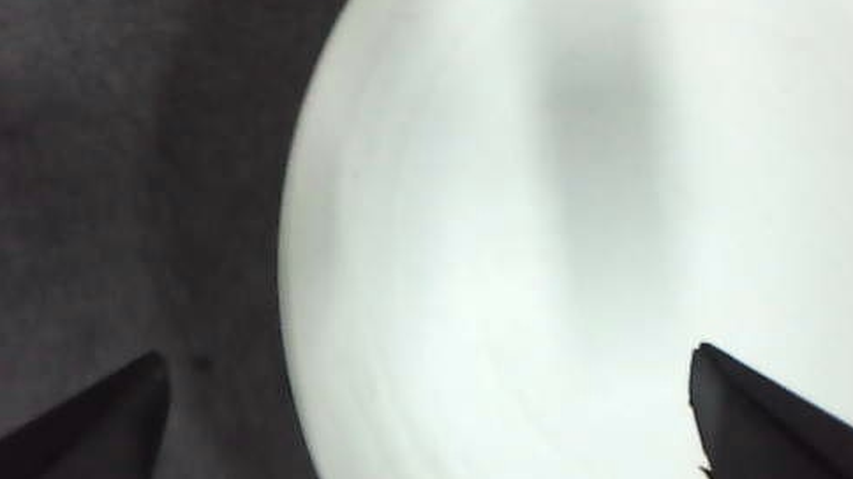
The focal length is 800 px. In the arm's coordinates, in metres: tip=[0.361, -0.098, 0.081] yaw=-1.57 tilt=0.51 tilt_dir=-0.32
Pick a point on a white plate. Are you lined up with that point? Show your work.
White plate: at (644, 103)
Spot straight below the gripper: (400, 345)
Offset right in the image: about 0.060 m
Offset up in the image: about 0.055 m
Image right, in the arm's axes = (cos(yaw), sin(yaw)) = (cos(-1.57), sin(-1.57)) = (0.001, -1.000)
Image up, in the arm's axes = (-sin(yaw), cos(yaw)) = (1.000, 0.001)
Move = offset right * image right + offset up * image up = 0.060 * (0.001, -1.000) + 0.055 * (1.000, 0.001) = (0.055, -0.060) m
Target = tip + move = (0.361, -0.098) + (0.055, -0.060) = (0.416, -0.158) m
Length of the move = sqrt(0.055^2 + (-0.060)^2) = 0.081 m
Lined up (within 0.02 m)? 0.081 >= 0.02, so no
